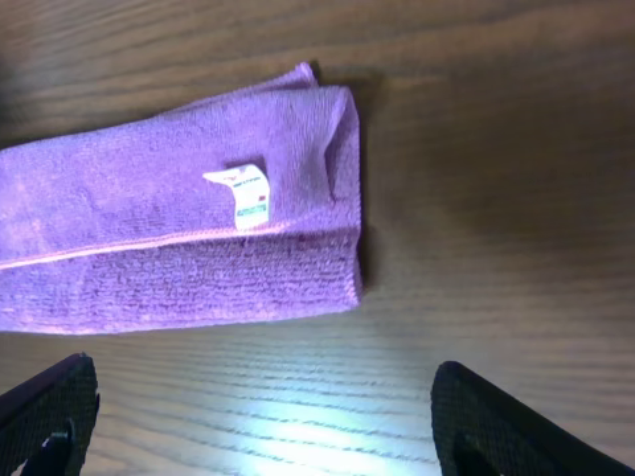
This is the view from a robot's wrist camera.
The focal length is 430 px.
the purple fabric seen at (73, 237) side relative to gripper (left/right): left
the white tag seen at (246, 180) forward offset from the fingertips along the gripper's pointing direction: 11.3 cm
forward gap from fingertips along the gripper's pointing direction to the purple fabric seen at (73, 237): 13.9 cm
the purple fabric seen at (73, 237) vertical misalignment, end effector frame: 2.6 cm down
